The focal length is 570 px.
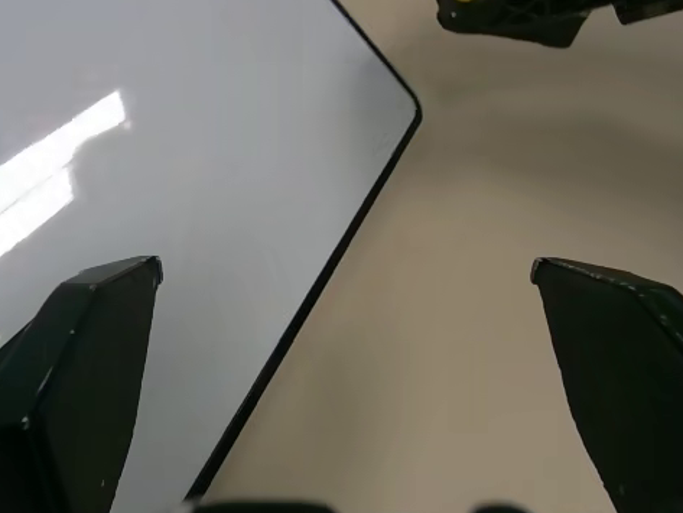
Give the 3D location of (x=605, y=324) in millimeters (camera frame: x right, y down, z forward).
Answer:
(38, 10, 84)

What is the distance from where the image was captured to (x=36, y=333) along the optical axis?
2.64 inches

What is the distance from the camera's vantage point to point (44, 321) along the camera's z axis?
69 mm

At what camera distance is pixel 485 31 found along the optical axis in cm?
23.8

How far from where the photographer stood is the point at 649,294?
0.255 feet

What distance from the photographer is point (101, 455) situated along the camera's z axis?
7.3 cm

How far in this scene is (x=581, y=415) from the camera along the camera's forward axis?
0.301ft

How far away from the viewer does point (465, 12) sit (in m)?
0.231

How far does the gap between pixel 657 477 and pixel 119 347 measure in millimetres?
72

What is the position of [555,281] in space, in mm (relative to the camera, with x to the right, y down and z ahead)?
(37, 4, 102)

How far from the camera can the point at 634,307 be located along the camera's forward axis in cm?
7.7

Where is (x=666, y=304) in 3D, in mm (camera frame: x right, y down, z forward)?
(42, 6, 76)

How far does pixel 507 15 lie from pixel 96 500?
228 millimetres

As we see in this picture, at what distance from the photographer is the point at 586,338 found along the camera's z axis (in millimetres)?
90
